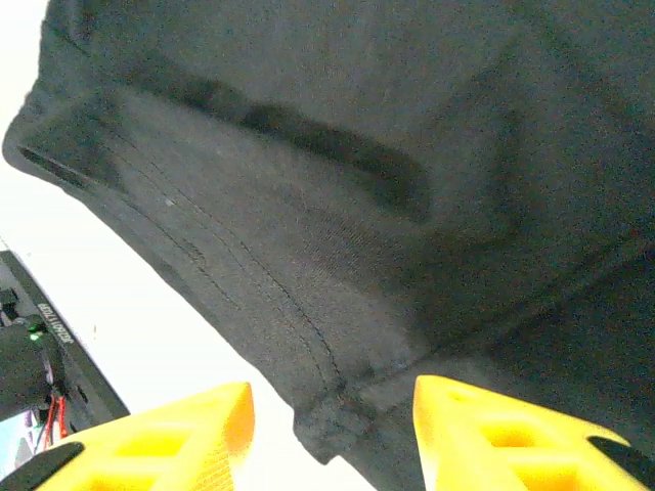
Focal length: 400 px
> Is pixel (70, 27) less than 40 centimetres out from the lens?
yes
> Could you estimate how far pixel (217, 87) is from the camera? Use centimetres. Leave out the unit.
15.3
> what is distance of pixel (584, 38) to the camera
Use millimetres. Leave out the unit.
91
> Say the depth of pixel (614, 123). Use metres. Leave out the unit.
0.091
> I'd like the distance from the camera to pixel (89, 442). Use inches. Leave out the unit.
2.5
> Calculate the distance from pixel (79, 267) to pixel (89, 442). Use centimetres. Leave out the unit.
22.8
